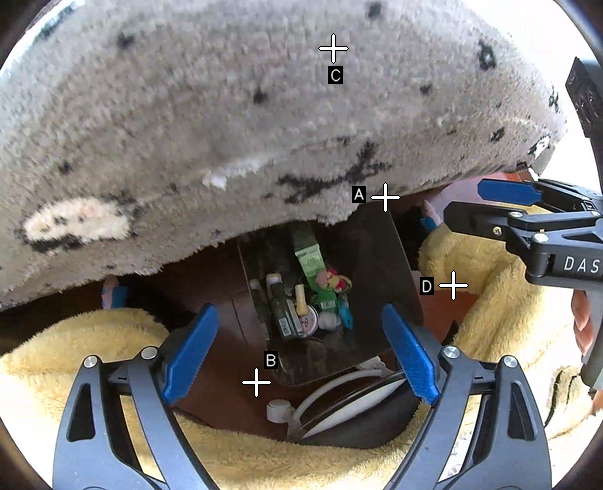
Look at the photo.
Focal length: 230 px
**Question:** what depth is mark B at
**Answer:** About 0.407 m

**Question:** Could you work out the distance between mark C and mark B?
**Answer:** About 0.509 m

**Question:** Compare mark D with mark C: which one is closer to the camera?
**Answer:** Mark C

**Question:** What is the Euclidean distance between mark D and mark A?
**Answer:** About 0.228 m

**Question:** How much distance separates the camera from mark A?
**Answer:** About 0.259 m

